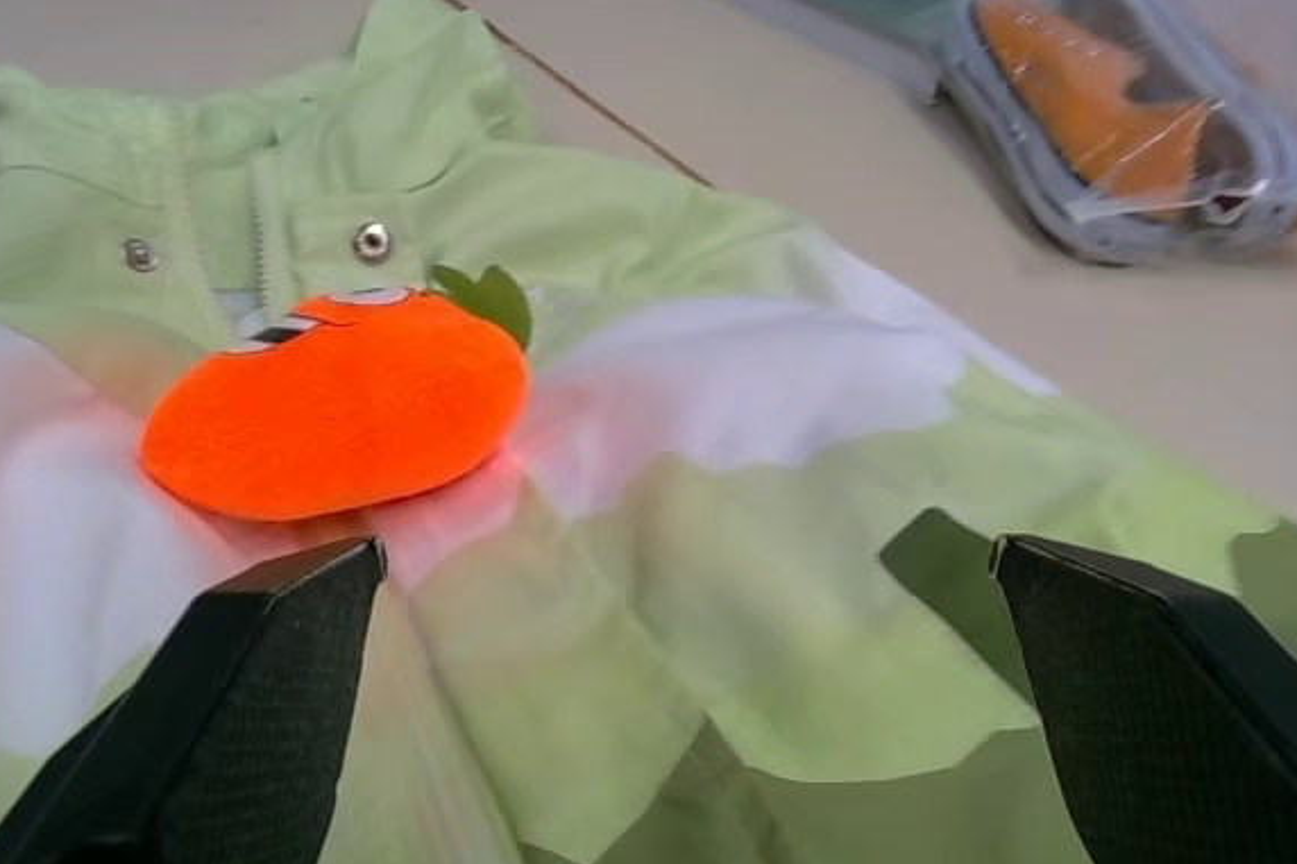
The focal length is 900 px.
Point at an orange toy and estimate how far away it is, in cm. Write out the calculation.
Location: (370, 397)
Opposite edges: (140, 446), (525, 360)
Size in the image = √((525 - 140)² + (446 - 360)²) = 394 px
Physical size ≈ 7.6 cm
Depth = focal length × physical size / size in the image = 900 × 7.6 / 394 = 17.4 cm
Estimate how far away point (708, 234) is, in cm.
30.4
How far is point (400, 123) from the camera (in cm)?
32.0
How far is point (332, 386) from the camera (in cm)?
17.8
